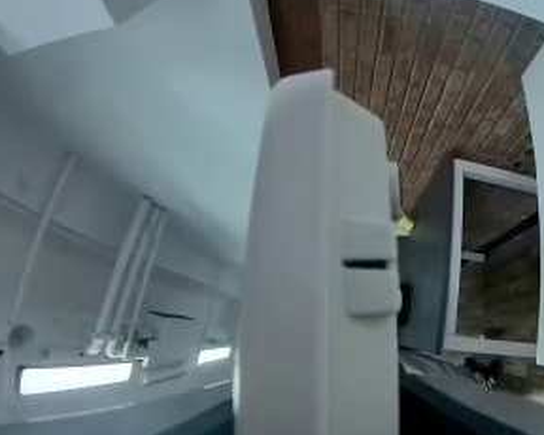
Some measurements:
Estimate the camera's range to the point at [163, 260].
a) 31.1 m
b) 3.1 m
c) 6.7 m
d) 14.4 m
b
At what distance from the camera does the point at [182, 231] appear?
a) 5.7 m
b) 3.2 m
b
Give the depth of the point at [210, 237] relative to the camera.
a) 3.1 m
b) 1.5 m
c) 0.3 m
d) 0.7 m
a
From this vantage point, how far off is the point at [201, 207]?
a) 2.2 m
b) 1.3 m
a
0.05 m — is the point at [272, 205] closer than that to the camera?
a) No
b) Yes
a
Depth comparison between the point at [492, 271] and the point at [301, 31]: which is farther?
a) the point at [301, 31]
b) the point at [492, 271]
b
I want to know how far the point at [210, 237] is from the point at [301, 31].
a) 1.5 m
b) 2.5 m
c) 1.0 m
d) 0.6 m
b
